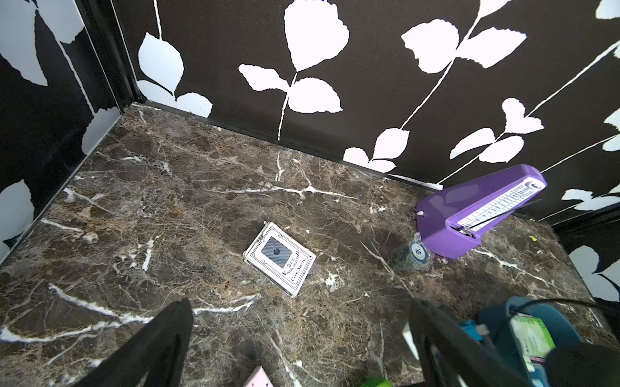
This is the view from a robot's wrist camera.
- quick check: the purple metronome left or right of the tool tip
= right
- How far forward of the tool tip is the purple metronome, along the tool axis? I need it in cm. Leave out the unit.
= 27.1
